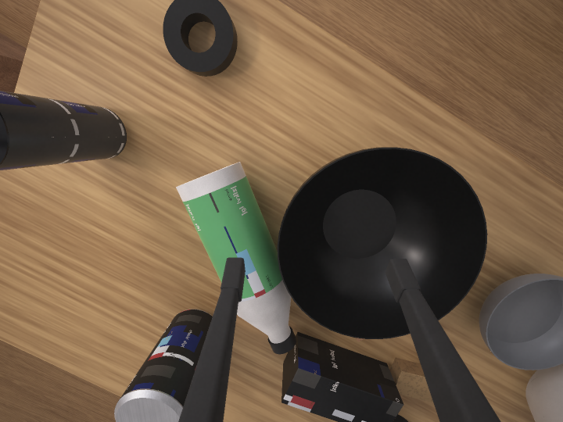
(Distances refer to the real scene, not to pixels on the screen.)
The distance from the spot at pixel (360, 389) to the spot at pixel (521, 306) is 21.2 cm.
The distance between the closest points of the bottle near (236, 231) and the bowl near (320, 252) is 1.2 cm.
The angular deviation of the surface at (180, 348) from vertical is 0°.
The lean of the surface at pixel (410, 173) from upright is 38°.
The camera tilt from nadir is 15°.
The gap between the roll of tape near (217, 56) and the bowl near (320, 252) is 13.5 cm.
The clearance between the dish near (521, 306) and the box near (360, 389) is 11.1 cm.
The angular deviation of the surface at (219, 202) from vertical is 74°.
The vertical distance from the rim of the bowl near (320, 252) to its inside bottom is 7.6 cm.
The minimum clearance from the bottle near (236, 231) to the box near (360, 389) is 1.4 cm.
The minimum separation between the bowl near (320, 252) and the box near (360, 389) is 7.1 cm.
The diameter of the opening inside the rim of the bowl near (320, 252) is 17.2 cm.
